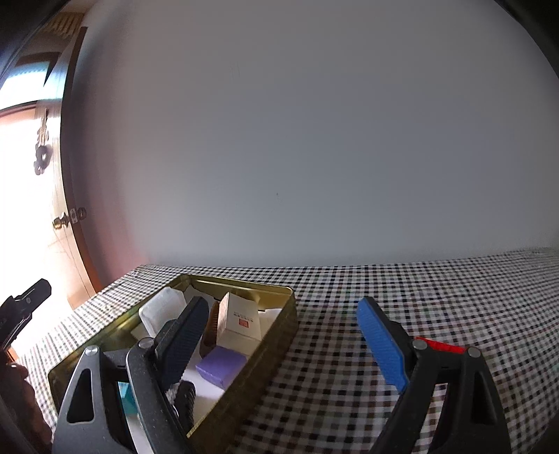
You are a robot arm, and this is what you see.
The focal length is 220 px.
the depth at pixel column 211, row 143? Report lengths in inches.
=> 16.2 in
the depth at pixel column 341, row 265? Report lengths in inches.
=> 16.9 in
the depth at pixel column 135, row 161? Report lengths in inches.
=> 19.3 in
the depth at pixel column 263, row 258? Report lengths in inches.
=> 18.6 in
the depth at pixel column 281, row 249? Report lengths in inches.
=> 17.8 in
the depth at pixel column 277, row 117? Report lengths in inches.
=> 13.9 in
